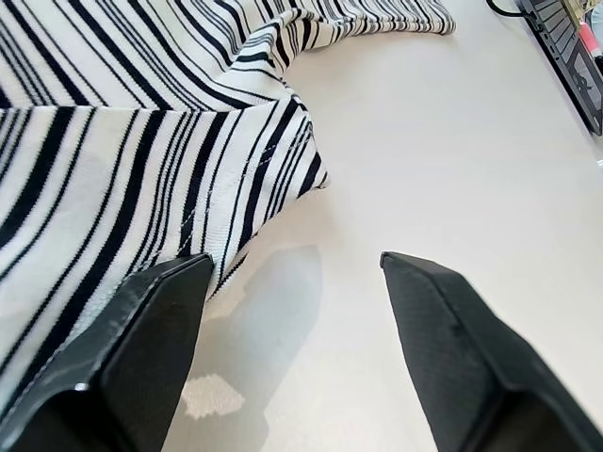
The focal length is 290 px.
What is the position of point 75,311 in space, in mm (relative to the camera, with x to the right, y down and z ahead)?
(-61, 19, 78)

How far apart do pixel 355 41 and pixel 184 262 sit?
0.712 feet

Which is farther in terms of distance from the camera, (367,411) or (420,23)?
(420,23)

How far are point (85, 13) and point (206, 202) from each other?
0.082 m

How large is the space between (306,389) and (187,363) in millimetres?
60

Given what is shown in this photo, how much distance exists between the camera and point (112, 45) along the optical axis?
4.18 inches

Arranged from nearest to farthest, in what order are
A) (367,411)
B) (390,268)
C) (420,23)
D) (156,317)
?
(156,317)
(390,268)
(367,411)
(420,23)

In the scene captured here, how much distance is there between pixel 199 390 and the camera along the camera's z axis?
0.100 meters

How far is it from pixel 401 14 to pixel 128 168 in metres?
0.278

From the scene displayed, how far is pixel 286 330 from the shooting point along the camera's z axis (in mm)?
123

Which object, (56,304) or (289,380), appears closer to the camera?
(56,304)

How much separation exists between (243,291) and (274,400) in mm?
44

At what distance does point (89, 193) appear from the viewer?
0.086 m

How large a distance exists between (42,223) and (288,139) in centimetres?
9.7

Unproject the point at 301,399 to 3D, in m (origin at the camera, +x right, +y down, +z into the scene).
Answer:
(0.001, 0.064, 0.118)

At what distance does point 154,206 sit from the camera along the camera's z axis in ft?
0.322

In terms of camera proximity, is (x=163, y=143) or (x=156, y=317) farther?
(x=163, y=143)

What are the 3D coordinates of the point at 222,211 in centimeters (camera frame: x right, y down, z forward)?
(-2.9, -1.2, 10.8)

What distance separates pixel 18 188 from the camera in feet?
0.244

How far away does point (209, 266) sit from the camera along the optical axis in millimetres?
94

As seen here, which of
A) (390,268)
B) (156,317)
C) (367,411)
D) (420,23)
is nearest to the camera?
(156,317)

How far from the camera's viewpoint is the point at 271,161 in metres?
0.131

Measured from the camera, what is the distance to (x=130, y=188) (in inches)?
3.70
